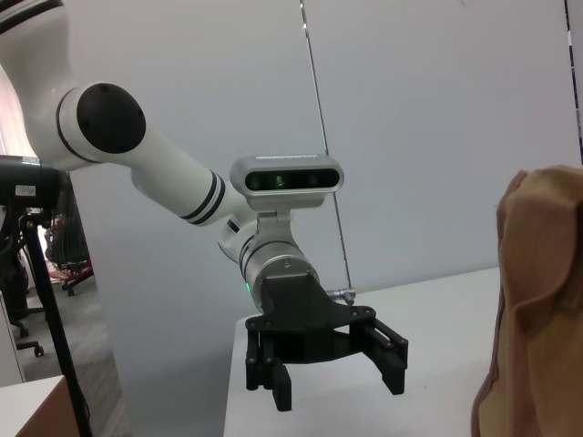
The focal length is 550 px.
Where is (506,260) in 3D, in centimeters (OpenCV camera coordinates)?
(13.3, 2.6, 35.6)

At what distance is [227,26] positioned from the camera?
0.836 metres

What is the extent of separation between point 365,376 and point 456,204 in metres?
0.401

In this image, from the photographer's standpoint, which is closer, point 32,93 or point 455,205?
point 32,93

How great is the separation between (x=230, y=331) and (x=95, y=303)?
2.607 meters

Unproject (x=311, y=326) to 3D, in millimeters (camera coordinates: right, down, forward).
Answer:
(10, 77, 395)

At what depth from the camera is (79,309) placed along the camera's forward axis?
3.166 m

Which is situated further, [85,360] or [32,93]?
[85,360]

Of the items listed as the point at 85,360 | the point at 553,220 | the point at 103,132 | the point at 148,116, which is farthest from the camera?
the point at 85,360

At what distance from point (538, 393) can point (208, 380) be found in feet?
2.126

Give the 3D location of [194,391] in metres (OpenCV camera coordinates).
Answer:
(-0.168, 0.280, 0.902)

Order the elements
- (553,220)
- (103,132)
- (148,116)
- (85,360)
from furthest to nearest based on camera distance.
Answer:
(85,360) → (148,116) → (103,132) → (553,220)

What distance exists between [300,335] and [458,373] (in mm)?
250

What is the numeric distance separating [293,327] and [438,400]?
213 mm

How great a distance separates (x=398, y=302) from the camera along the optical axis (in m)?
0.824

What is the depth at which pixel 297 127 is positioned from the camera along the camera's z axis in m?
0.865

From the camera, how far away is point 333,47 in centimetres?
85.6

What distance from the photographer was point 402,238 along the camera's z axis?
2.937ft

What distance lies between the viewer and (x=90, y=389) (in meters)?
2.043

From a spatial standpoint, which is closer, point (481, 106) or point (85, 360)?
point (481, 106)

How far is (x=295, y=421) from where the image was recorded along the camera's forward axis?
1.740ft

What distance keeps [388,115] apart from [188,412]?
0.579m

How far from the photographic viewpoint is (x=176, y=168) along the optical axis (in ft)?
1.766
